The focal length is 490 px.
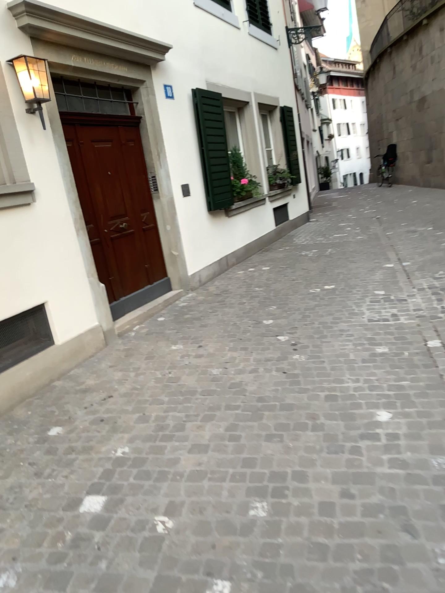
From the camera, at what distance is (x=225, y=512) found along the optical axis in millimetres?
2152

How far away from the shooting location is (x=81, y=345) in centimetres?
420

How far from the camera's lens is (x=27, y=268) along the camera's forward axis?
372cm

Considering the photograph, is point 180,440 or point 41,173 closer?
point 180,440

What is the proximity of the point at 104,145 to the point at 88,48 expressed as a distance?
0.87m

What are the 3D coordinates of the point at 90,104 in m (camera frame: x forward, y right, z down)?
(4.73, -1.27, -1.83)

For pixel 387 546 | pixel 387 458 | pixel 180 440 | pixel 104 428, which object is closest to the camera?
pixel 387 546

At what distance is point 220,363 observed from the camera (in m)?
3.76

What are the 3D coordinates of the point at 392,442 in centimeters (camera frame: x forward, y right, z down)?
(248, 85, 74)

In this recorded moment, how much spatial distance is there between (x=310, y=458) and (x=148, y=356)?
6.55 feet

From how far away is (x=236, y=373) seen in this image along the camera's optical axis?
11.7 feet

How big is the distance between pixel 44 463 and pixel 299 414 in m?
1.46

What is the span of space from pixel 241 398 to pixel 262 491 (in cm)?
94

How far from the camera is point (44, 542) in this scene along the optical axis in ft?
7.05

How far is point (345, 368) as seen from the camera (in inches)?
134

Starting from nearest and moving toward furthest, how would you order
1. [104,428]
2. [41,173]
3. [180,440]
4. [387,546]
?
1. [387,546]
2. [180,440]
3. [104,428]
4. [41,173]

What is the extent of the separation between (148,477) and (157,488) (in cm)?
11

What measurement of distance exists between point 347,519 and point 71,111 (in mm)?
4092

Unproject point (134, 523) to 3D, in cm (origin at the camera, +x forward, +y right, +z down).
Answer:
(216, -39, 100)

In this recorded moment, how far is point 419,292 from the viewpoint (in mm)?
4824

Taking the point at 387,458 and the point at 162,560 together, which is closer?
the point at 162,560

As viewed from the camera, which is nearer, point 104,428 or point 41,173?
point 104,428

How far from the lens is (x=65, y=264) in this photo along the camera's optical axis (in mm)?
4070
